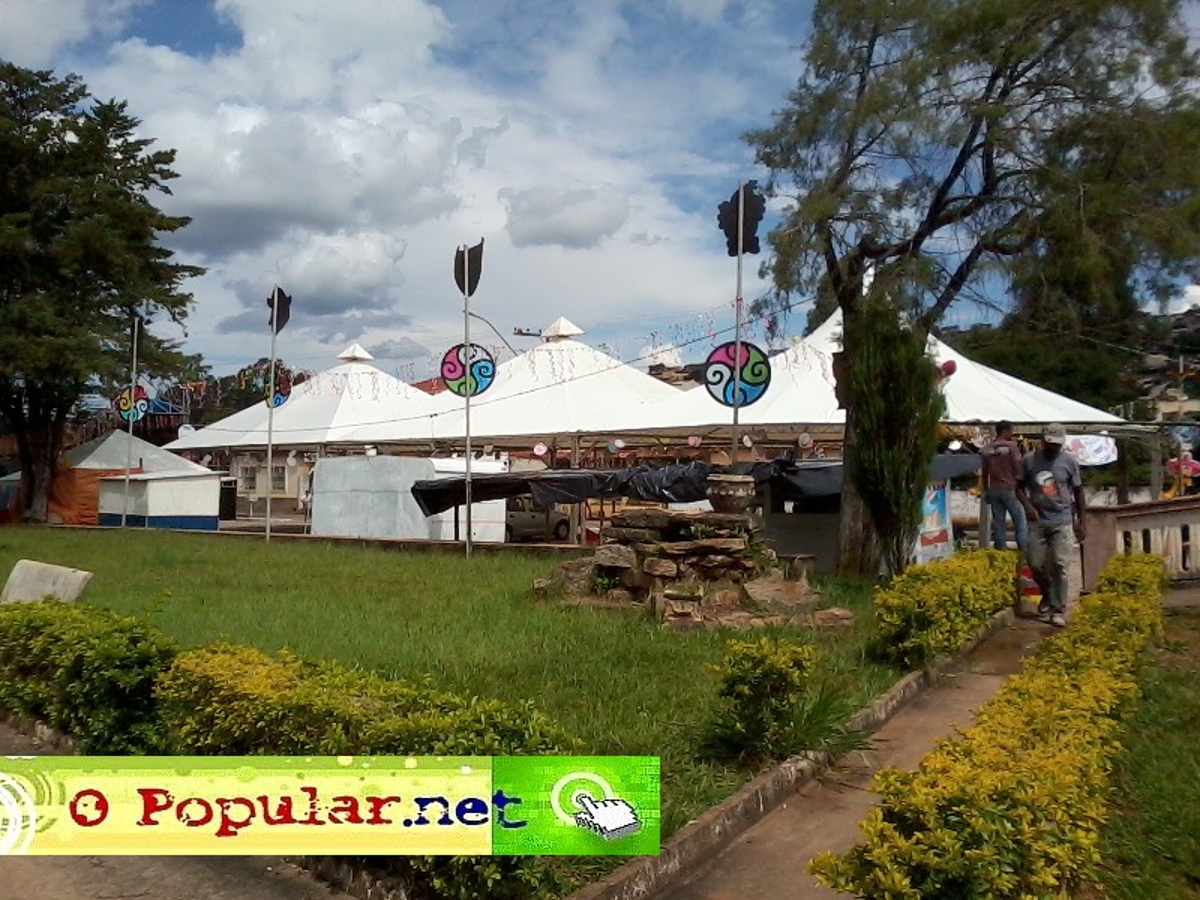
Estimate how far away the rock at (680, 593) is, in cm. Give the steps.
Edges: (663, 589), (702, 593)
Real size ≈ 31.5 cm
Apparent size = √((702 − 663)² + (593 − 589)²) = 39 px
Focal length ≈ 1020 px
Distance from the camera = focal length × real size / apparent size = 1020 × 31.5 / 39 = 823.8 cm
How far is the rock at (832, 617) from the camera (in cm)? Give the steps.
Edges: (811, 617), (853, 617)
Real size ≈ 32.6 cm
Apparent size = 853 − 811 = 42 px
Distance from the camera = focal length × real size / apparent size = 1020 × 32.6 / 42 = 791.7 cm
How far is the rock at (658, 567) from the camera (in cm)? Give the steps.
Edges: (642, 566), (678, 568)
Real size ≈ 30.5 cm
Apparent size = √((678 − 642)² + (568 − 566)²) = 36 px
Distance from the camera = focal length × real size / apparent size = 1020 × 30.5 / 36 = 864.2 cm
